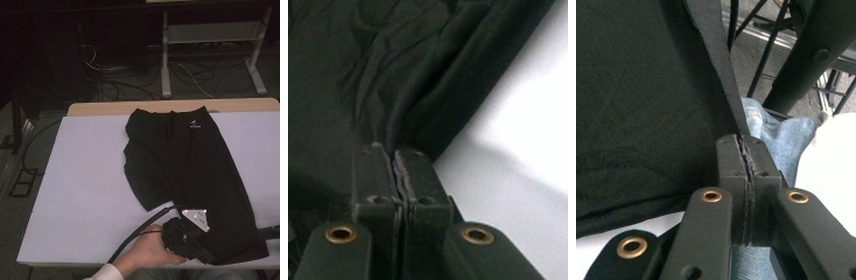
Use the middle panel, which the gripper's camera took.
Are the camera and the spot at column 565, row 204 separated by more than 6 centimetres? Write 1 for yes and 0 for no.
1

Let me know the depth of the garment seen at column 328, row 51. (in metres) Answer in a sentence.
Along the camera's viewing axis, the garment seen at column 328, row 51 is 0.156 metres out.

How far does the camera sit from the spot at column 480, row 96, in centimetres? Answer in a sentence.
The spot at column 480, row 96 appears at a camera distance of 10.5 centimetres.

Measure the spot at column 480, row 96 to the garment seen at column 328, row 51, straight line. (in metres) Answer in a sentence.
distance from the spot at column 480, row 96 to the garment seen at column 328, row 51 is roughly 0.080 metres

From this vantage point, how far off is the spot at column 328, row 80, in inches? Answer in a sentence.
From where the picture was taken, the spot at column 328, row 80 is about 6.0 inches away.

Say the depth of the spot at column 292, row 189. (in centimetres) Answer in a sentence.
The camera sees the spot at column 292, row 189 at a depth of 14.8 centimetres.

